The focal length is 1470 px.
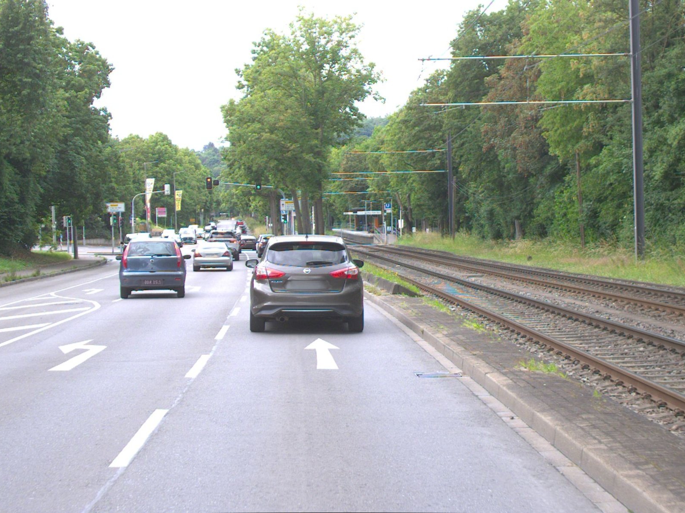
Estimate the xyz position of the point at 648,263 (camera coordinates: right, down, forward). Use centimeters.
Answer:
(1041, 23, 4996)

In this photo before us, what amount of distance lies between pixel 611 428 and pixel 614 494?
1.81m

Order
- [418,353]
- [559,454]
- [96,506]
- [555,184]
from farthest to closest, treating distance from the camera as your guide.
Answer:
1. [555,184]
2. [418,353]
3. [559,454]
4. [96,506]

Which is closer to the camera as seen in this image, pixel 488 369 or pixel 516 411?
pixel 516 411

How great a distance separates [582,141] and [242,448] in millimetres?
52906

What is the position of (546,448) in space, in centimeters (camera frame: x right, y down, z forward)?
(147, 137, 1058)

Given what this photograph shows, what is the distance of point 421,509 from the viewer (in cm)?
821

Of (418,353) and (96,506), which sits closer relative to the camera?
(96,506)

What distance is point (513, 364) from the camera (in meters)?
15.6

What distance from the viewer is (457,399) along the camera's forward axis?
13.6 metres

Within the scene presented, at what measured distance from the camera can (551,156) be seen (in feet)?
237

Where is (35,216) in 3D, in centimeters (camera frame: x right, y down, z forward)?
(-1672, -213, 7965)

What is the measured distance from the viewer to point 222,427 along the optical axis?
38.2ft

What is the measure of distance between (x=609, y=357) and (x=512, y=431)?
28.5 ft

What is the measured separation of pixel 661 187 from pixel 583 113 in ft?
28.2

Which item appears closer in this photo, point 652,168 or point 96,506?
point 96,506

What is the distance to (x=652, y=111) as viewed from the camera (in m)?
50.8

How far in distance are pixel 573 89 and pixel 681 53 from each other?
8805 mm

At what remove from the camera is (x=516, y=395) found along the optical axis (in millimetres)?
12904

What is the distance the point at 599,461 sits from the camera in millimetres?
9200

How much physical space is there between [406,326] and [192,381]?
30.5 ft

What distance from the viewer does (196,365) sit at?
56.3ft

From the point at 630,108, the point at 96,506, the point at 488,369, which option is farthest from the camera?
the point at 630,108
